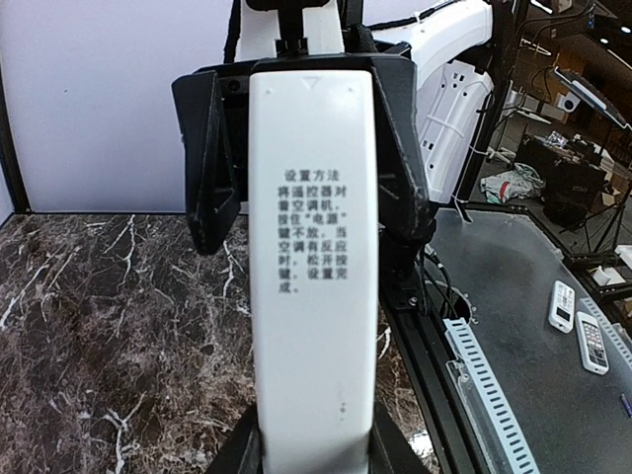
pixel (201, 455) camera distance (centimetres): 27.5
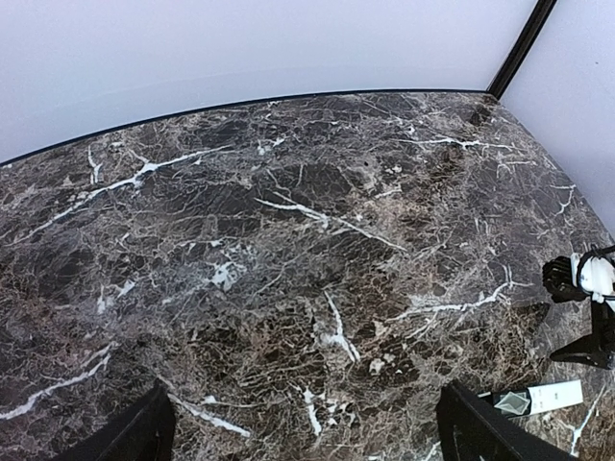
pixel (428, 139) camera distance (centimetres): 47.3
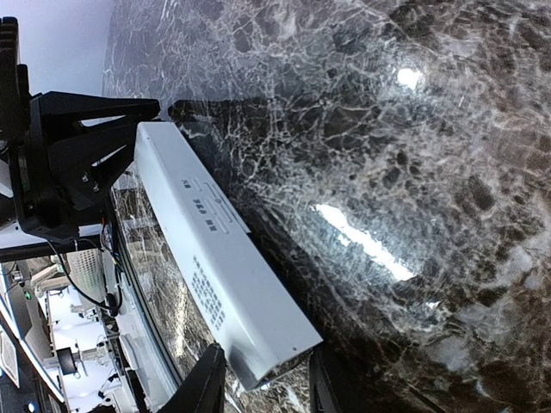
pixel (66, 326) camera distance (centimetres): 290.9
